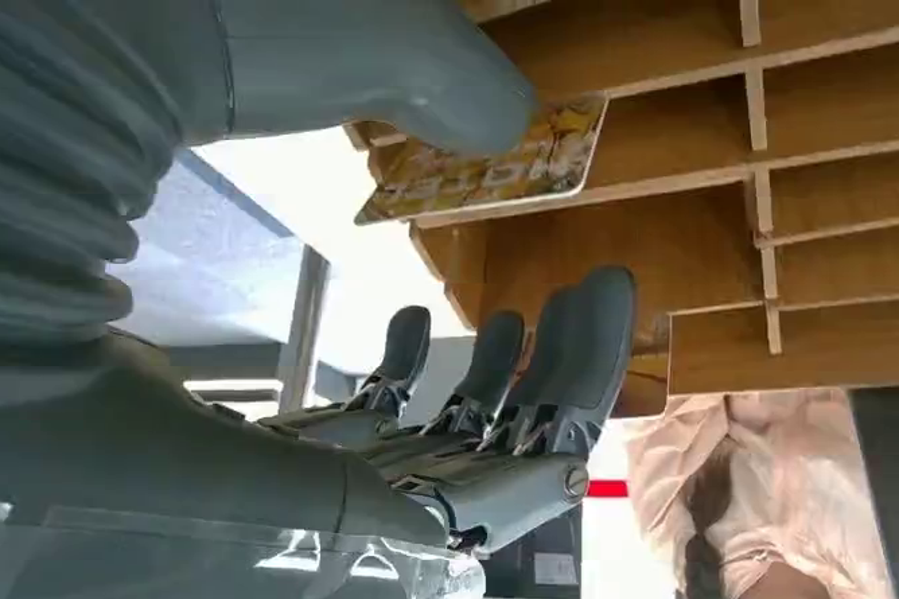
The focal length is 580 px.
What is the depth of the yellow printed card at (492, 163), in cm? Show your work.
Actual size ~ 5.5 cm
Opposite edges: (375, 189), (596, 141)
Apparent size = sqrt((596 - 375)**2 + (189 - 141)**2) = 226 px
Distance = focal length * actual size / apparent size = 580 * 5.5 / 226 = 14.1 cm
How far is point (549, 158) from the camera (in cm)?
12.9
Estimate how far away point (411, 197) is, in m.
0.135
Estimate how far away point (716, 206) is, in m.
0.204
